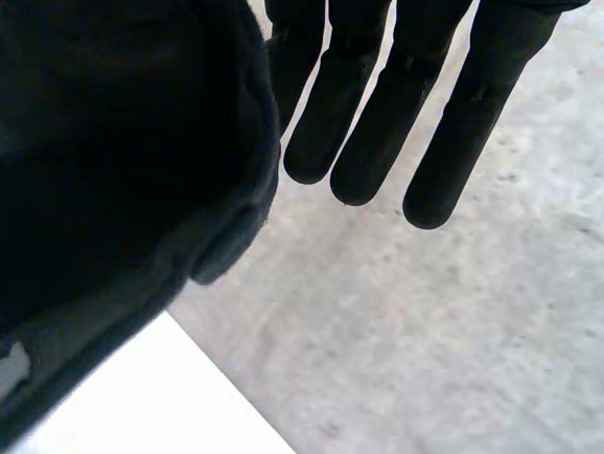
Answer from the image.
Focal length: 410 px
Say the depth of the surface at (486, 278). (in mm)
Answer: 635 millimetres
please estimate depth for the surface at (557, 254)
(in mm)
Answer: 606 millimetres
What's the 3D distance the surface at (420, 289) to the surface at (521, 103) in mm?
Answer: 340 millimetres
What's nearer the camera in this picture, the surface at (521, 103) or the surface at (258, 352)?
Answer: the surface at (521, 103)
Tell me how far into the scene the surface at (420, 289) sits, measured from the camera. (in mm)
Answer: 668 millimetres
